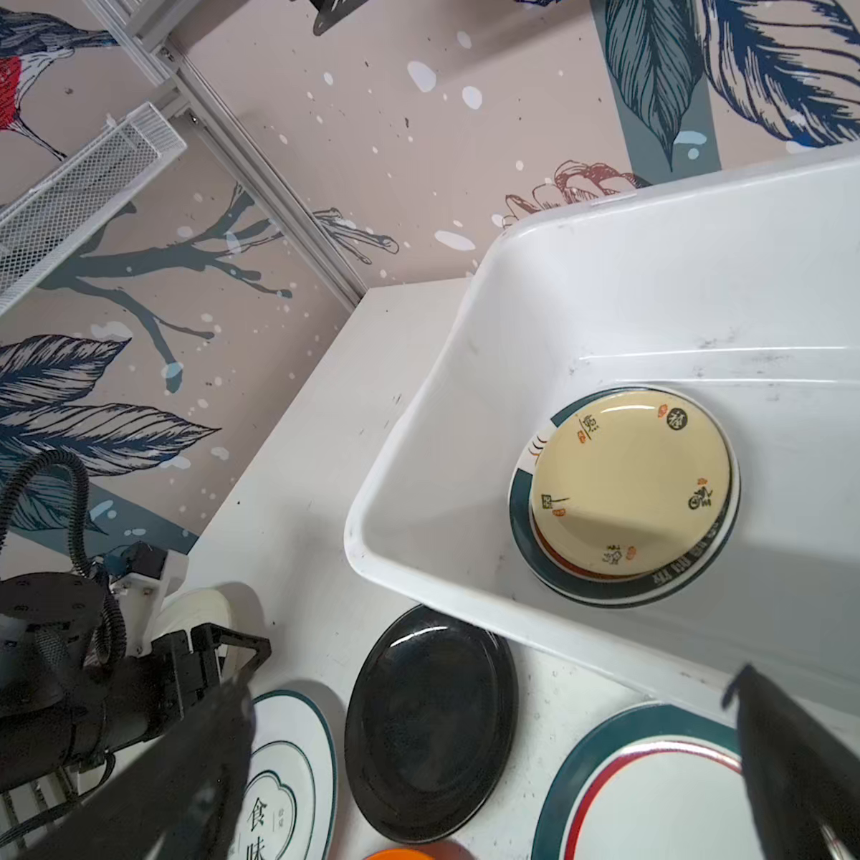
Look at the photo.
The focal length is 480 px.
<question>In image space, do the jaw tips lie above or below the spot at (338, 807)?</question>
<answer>Above.</answer>
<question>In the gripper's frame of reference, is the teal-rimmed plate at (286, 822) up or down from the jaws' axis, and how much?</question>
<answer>13.4 in down.</answer>
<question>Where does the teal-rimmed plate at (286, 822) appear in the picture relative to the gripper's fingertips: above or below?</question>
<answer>Below.</answer>
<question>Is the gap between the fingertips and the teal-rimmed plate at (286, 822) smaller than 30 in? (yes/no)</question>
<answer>Yes.</answer>
